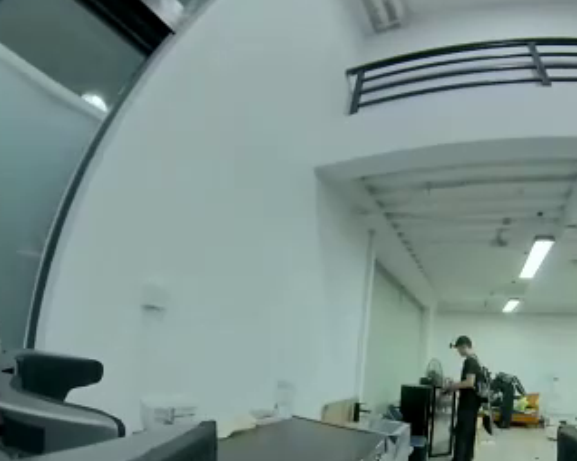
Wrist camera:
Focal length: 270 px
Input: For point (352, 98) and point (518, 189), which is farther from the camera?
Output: Point (352, 98).
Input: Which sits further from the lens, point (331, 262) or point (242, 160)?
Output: Point (331, 262).
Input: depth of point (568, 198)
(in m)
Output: 1.63 meters.
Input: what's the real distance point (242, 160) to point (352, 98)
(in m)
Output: 1.46 meters.
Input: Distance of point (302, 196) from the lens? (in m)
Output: 1.93 meters.
